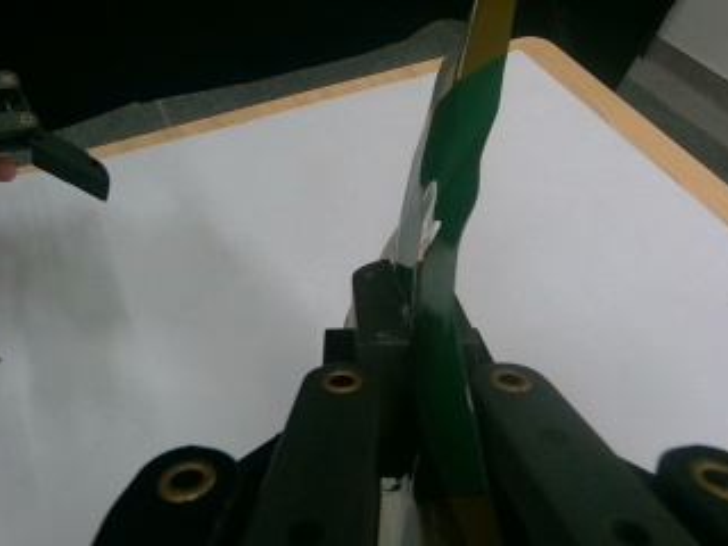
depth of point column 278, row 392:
27.0 centimeters
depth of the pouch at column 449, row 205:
7.8 centimeters
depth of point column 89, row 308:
29.4 centimeters
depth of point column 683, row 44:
152.2 centimeters
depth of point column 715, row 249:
34.3 centimeters
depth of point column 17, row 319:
28.6 centimeters
